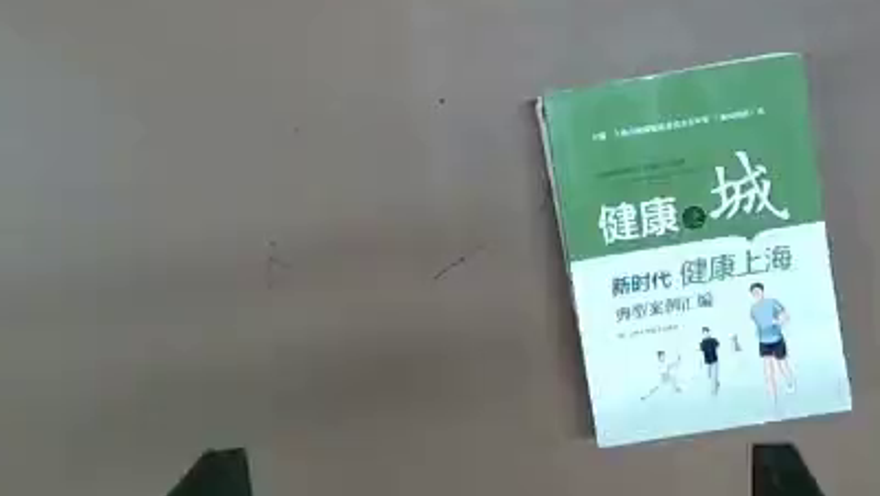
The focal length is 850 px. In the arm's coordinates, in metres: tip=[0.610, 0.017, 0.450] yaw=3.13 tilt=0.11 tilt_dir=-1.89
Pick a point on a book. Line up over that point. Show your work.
Book: pixel (681, 172)
Going straight down, the gripper lands at: (524, 224)
Offset right in the image ≈ 0.103 m
Offset up in the image ≈ 0.037 m
Image right, in the arm's axes = (cos(yaw), sin(yaw)) = (cos(3.13), sin(3.13)) = (-1.000, 0.012)
Image up, in the arm's axes = (-sin(yaw), cos(yaw)) = (-0.012, -1.000)
Move = offset right · image right + offset up · image up = 0.103 · (-1.000, 0.012) + 0.037 · (-0.012, -1.000) = (-0.103, -0.036) m
Target = tip + move = (0.610, 0.017) + (-0.103, -0.036) = (0.507, -0.019) m
Length of the move = √((-0.103)² + (-0.036)²) = 0.109 m
Lined up to begin with (within 0.02 m)? 0.109 ≥ 0.02, so no
